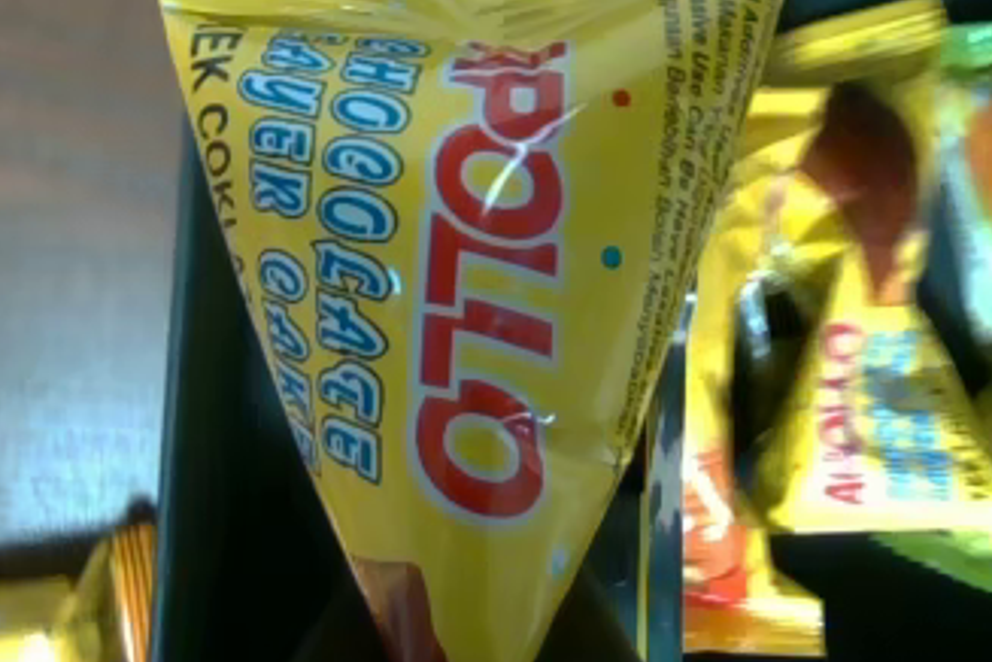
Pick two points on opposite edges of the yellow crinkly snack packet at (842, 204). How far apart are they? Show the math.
Actual span ≈ 10.3 cm
Edge pixels: (817, 24), (887, 526)
Apparent span = √((887 - 817)² + (526 - 24)²) = 507 px
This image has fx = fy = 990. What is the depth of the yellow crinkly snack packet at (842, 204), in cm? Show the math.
Depth = focal length × actual span / apparent span = 990 × 10.3 / 507 = 20.1 cm
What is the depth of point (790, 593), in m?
0.188
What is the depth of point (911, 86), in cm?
20.1
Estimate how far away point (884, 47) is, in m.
0.207
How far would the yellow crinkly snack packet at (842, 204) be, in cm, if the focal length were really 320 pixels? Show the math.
Depth = focal length × actual span / apparent span = 320 × 10.3 / 507 = 6.5 cm
